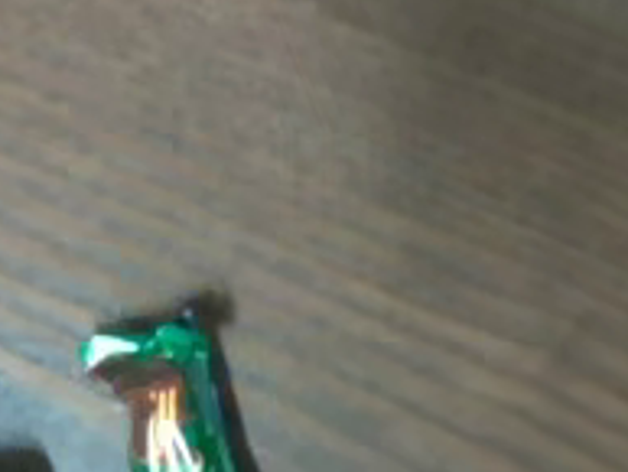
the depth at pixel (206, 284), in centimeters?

30.9 cm

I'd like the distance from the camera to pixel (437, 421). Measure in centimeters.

30.9 cm

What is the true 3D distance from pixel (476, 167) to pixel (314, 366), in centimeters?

7.6 cm

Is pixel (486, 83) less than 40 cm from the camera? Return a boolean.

true

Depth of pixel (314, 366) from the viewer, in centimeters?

30.9 cm

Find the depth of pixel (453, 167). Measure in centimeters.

31.7 cm

